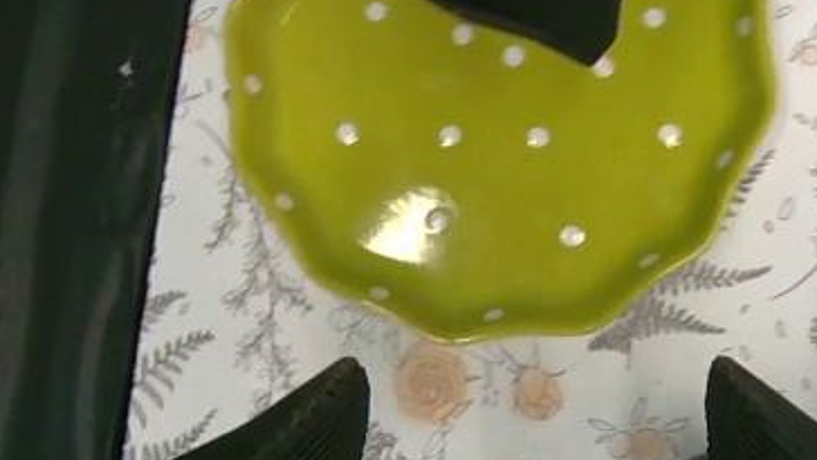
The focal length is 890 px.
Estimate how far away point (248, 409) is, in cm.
33.2
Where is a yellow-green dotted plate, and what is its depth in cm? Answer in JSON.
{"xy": [474, 185], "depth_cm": 32.5}
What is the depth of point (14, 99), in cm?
35.2
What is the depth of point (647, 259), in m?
0.31
